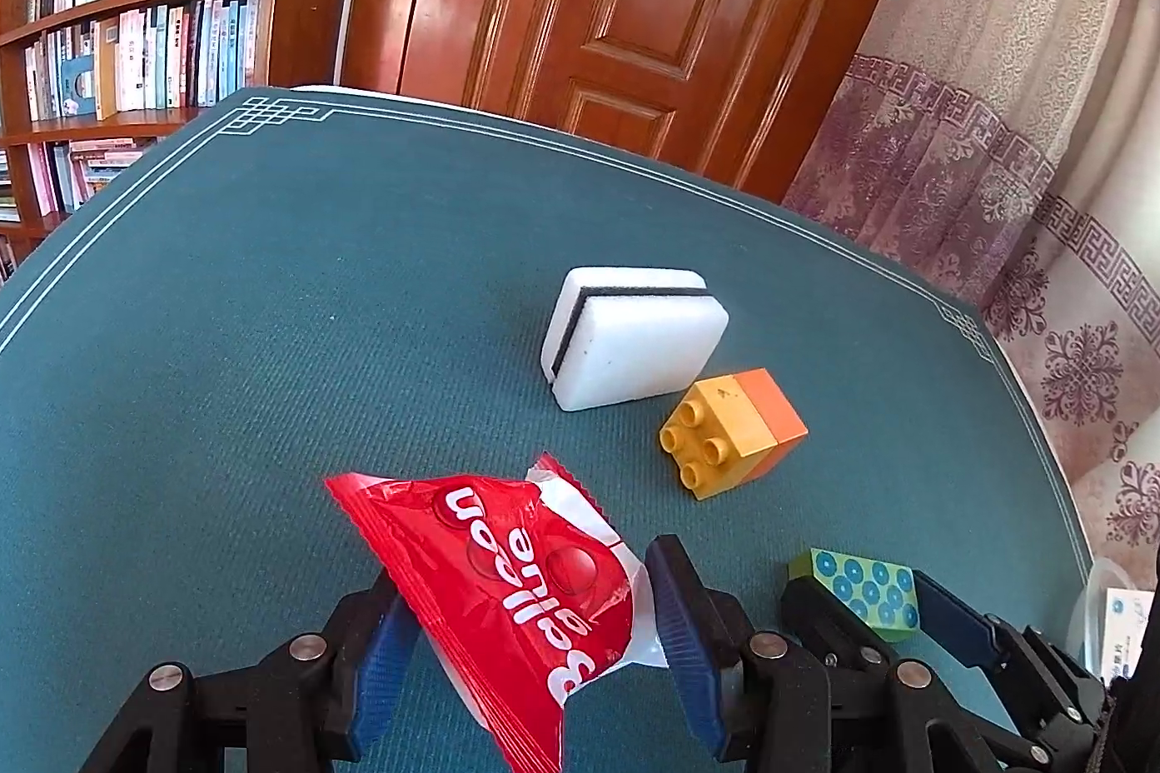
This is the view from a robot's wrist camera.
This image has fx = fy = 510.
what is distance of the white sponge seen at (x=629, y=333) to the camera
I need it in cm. 16.6 cm
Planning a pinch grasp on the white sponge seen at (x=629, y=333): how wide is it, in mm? 65 mm
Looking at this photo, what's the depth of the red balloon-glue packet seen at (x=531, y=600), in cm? 9.4 cm
